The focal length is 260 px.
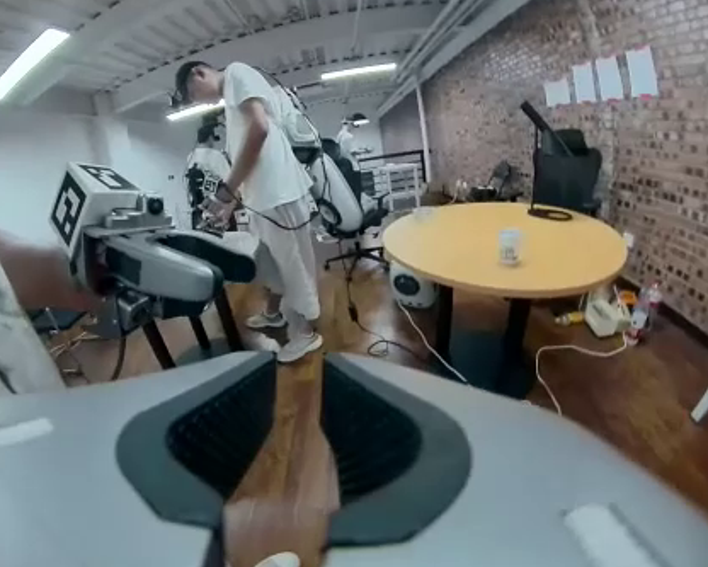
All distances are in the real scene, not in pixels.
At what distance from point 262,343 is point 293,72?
446.2cm

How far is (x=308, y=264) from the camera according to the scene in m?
1.18

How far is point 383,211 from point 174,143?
4.15 metres

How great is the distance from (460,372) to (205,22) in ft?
11.84

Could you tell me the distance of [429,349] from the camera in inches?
57.62

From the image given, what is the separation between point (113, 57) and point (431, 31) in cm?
370.6

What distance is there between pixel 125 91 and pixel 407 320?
4.37 m

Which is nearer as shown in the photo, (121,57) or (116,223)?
(116,223)

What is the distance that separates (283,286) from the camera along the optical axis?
47.96 inches

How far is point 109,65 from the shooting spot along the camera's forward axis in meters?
1.41

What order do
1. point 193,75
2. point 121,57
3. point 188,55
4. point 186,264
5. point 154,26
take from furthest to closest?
point 188,55 → point 121,57 → point 154,26 → point 193,75 → point 186,264

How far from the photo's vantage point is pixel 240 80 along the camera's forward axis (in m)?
0.73

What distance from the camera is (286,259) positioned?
111.1 cm

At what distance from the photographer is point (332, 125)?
4.60 metres

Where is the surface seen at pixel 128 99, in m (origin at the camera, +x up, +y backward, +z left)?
(2.378, -2.045, 2.999)

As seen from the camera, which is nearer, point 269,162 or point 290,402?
point 269,162

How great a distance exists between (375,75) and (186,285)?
538.4cm

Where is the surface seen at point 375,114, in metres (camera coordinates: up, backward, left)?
(3.375, -4.551, -0.547)

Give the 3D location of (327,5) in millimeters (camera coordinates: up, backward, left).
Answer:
(2924, -1768, 141)

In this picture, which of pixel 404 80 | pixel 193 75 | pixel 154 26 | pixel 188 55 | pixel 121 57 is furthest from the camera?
pixel 404 80

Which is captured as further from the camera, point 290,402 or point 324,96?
point 324,96

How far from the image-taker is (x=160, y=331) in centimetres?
165.9

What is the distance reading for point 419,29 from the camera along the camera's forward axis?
2.11m
